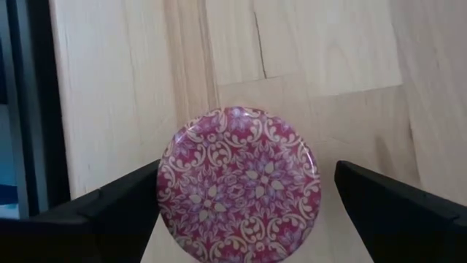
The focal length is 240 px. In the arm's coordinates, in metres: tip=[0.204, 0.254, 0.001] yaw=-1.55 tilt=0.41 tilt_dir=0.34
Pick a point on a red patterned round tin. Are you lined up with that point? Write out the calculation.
Red patterned round tin: at (239, 182)
Going straight down, the gripper lands at: (255, 170)
Offset right in the image ≈ -0.004 m
Offset up in the image ≈ -0.001 m
Image right, in the arm's axes = (cos(yaw), sin(yaw)) = (cos(-1.55), sin(-1.55)) = (0.021, -1.000)
Image up, in the arm's axes = (-sin(yaw), cos(yaw)) = (1.000, 0.021)
Move = offset right · image right + offset up · image up = -0.004 · (0.021, -1.000) + (-0.001) · (1.000, 0.021) = (-0.001, 0.004) m
Target = tip + move = (0.204, 0.254) + (-0.001, 0.004) = (0.203, 0.258) m
Distance to move = √((-0.001)² + 0.004²) = 0.004 m
Lined up (within 0.02 m)? 0.004 < 0.02, so yes
